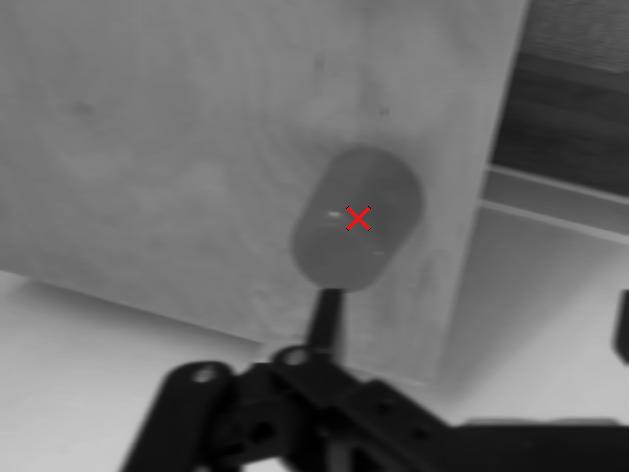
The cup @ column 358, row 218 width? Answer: My estimate is 0.065 m.
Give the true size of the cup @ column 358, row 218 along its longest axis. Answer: Around 0.101 m long.
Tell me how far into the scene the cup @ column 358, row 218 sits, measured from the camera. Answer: The depth is 0.288 m.
